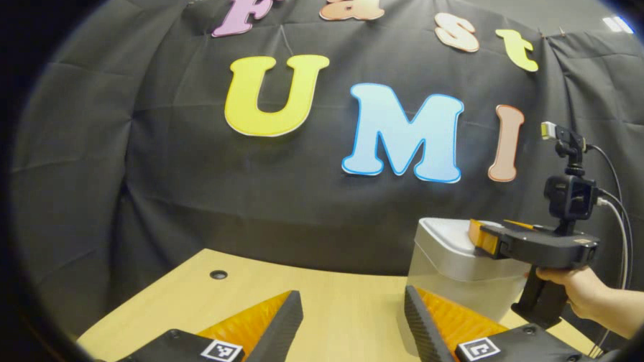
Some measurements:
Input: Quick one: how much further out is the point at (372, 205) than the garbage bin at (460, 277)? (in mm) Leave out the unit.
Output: 445
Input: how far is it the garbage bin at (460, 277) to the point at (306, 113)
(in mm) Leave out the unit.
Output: 622
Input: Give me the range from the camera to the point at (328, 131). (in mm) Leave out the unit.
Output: 677
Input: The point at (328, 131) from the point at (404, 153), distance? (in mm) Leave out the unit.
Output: 243
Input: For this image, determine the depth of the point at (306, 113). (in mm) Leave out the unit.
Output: 675
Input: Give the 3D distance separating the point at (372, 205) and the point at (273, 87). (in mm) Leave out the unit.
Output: 530
